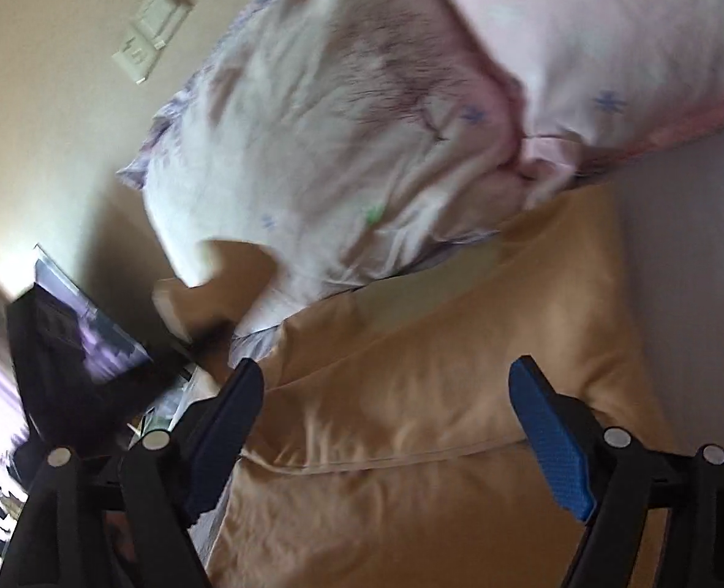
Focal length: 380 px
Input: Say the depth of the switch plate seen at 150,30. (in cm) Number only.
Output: 39.9
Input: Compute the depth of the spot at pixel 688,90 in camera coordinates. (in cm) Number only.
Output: 16.8
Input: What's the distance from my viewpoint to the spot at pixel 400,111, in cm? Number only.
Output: 29.4
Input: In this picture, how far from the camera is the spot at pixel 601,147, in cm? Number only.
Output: 24.8
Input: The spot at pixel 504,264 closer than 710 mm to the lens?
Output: Yes.
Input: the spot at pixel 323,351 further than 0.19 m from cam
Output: Yes.
